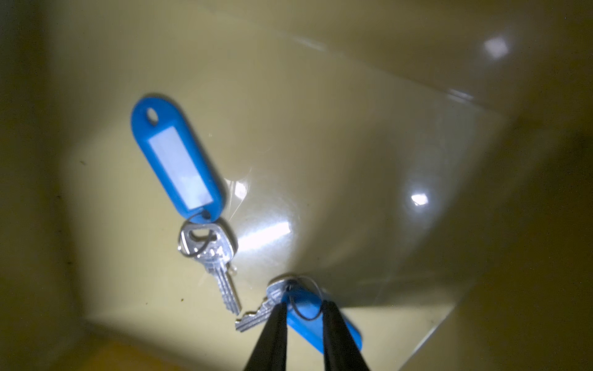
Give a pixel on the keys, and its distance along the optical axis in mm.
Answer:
[179, 164], 82 mm

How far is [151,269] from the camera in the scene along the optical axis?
11.6cm

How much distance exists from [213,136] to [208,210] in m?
0.029

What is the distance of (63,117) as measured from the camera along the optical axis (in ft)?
0.292

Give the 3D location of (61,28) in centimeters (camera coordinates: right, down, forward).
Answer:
(-8.6, -5.5, 7.6)

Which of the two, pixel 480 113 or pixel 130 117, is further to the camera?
pixel 130 117

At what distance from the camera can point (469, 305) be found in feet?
0.272

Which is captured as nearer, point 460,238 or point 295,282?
point 460,238

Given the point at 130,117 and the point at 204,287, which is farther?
the point at 204,287

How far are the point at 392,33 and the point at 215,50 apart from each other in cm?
5.7

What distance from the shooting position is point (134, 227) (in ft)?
0.349

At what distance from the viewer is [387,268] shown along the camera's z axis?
8.8 cm

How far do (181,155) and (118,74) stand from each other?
0.037m

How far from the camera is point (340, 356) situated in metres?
0.066

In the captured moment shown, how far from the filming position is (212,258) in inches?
3.98

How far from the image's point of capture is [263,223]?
0.304 feet

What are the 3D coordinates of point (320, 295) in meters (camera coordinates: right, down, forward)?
(0.010, 0.046, 0.100)

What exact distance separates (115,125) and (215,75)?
50mm
